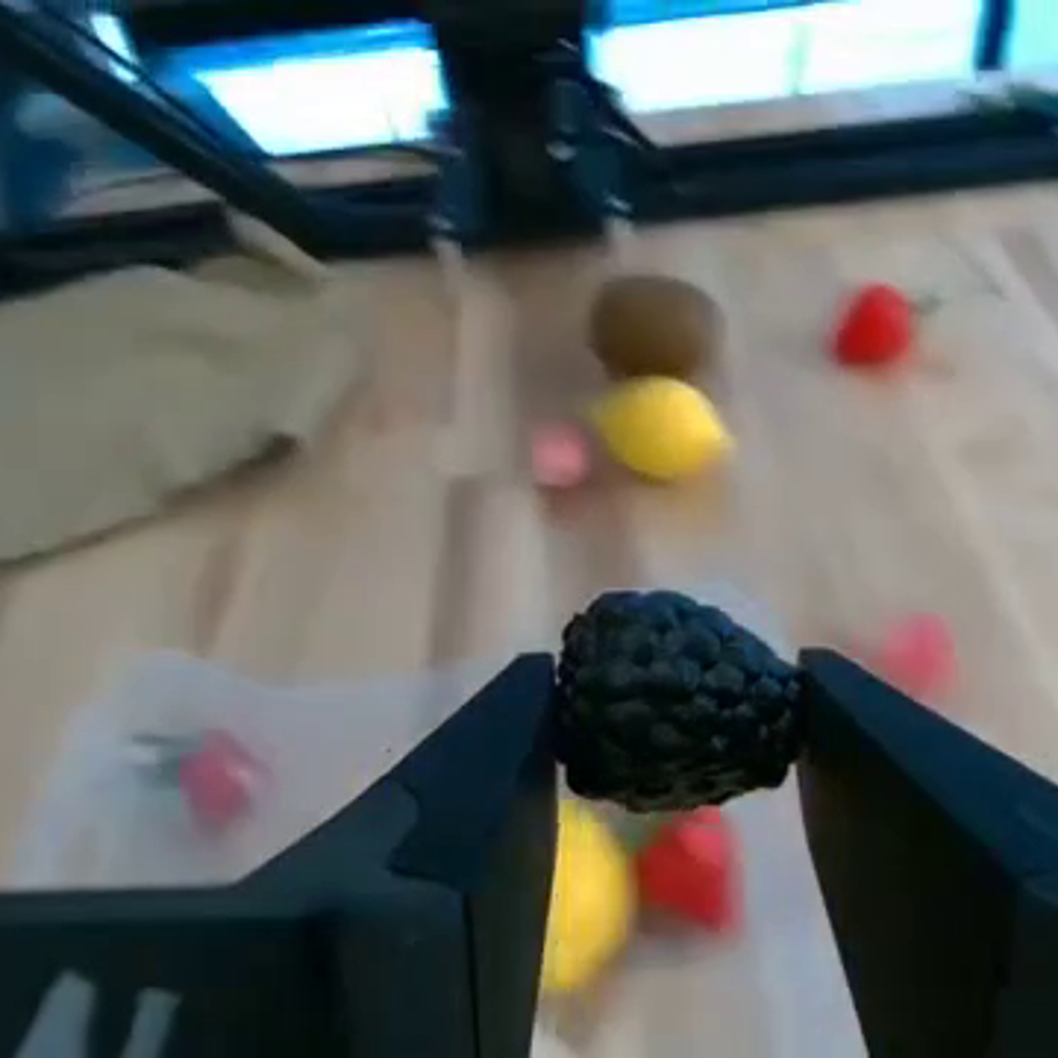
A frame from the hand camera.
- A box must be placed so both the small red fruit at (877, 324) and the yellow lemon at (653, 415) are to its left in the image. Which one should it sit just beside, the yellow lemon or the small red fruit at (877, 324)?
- The small red fruit
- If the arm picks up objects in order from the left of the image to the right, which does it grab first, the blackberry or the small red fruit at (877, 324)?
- The blackberry
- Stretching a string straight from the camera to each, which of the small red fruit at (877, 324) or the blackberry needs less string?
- The blackberry
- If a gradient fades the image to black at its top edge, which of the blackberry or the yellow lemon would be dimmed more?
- The yellow lemon
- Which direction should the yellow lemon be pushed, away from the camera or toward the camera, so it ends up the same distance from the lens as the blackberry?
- Toward the camera
